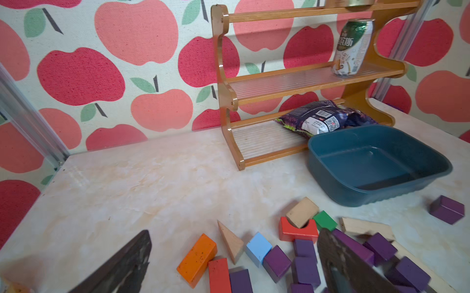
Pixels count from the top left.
Exceeds 7cm in width: the orange block at (x=197, y=260)? Format: JSON Answer: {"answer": false}
How far into the scene is the light-blue cube, counting from the camera in centimetres? Format: JSON Answer: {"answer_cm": 25}
check: width of the light-blue cube < 2.5cm? Format: JSON Answer: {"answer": false}
How far from the camera would you say the orange block at (x=197, y=260) is in centimetres? Format: JSON Answer: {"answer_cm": 25}
What is the distance between the camera and the red arch-cut block at (x=285, y=230) in centimetres? Format: JSON Answer: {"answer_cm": 27}
